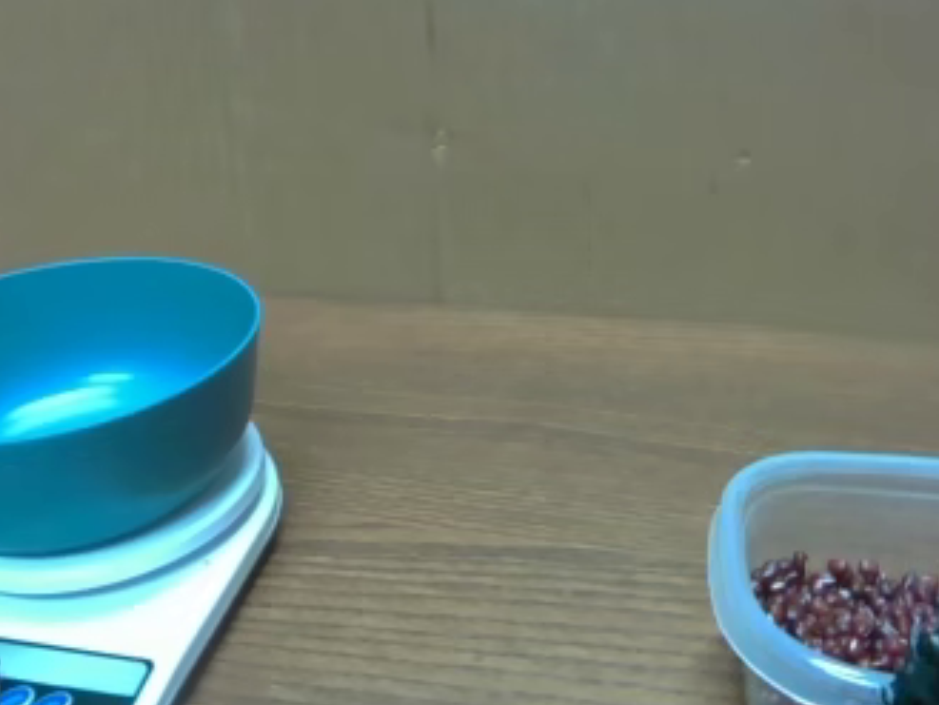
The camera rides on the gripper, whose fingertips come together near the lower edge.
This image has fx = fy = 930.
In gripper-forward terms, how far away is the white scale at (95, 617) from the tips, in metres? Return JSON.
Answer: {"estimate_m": 0.193}
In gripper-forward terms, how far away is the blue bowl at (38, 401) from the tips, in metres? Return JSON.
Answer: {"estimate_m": 0.315}
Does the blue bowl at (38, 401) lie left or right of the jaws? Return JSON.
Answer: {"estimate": "left"}
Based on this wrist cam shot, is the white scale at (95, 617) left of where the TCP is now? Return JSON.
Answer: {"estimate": true}
